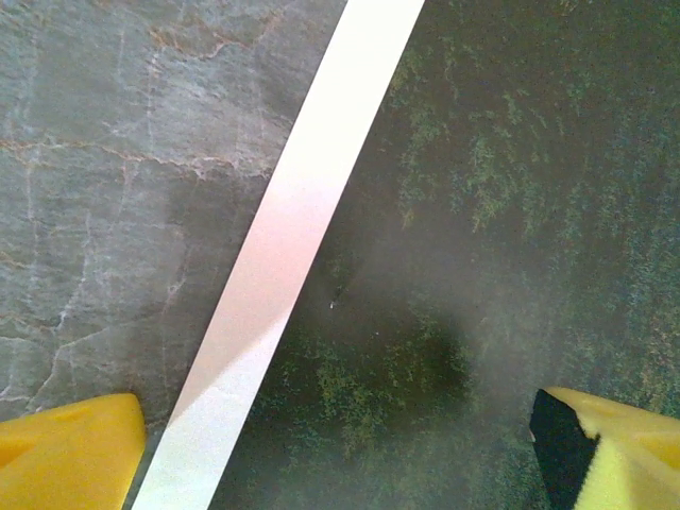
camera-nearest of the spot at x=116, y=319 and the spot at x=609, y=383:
spot at x=116, y=319
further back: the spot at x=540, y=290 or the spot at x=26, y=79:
spot at x=540, y=290
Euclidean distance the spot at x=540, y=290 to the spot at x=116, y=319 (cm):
10.5
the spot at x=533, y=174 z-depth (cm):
10.9
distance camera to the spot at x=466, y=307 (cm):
10.8
